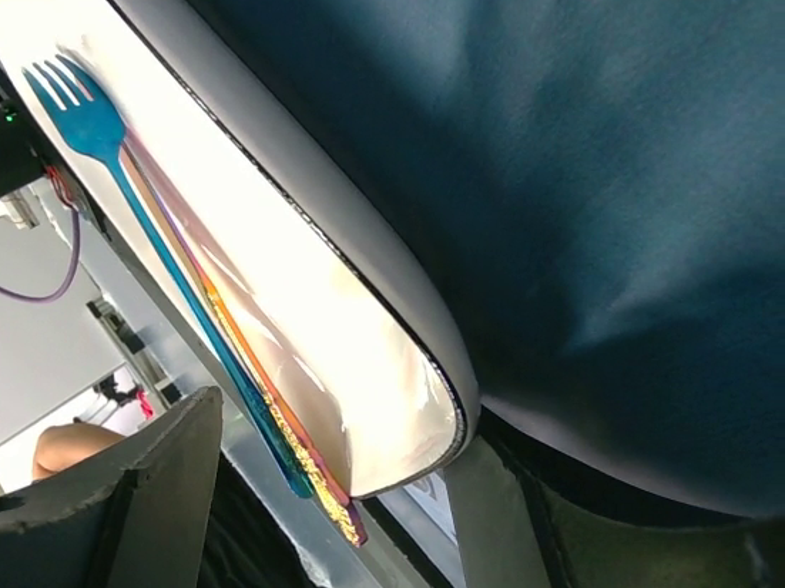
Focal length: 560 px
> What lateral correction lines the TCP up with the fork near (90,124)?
3.6 in left
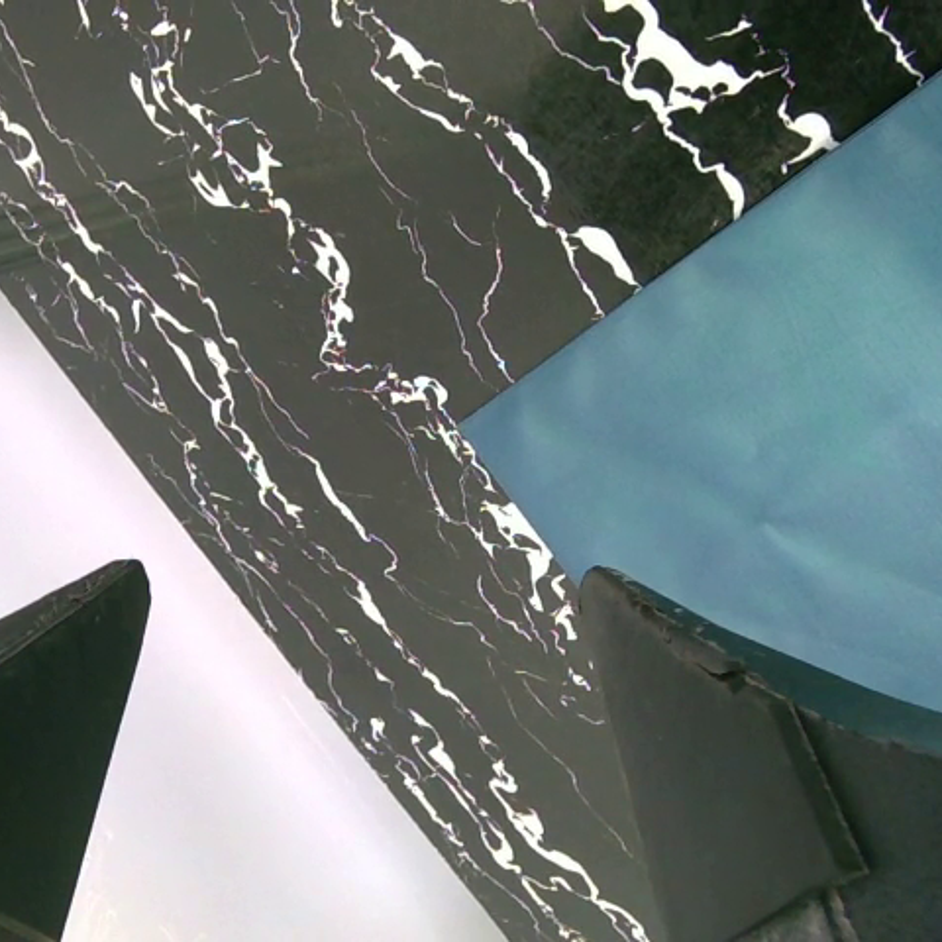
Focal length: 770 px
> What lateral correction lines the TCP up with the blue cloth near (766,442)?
5.3 in right
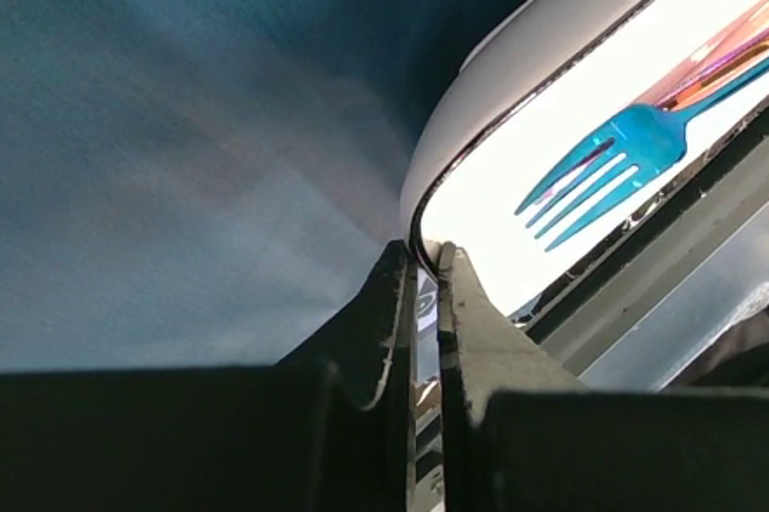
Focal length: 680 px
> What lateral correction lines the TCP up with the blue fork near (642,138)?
2.4 in right
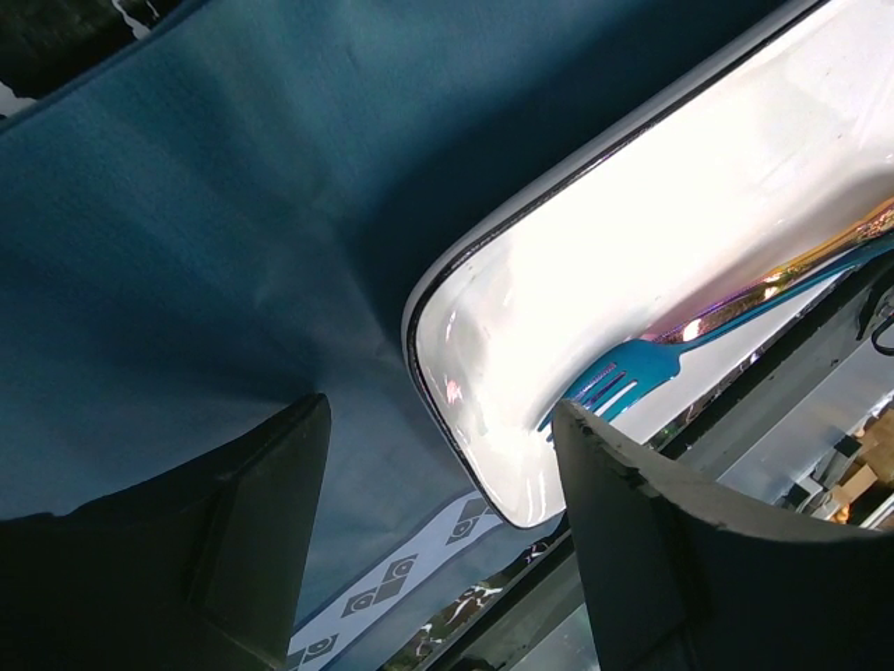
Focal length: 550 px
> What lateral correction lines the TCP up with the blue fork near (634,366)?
2.9 in right
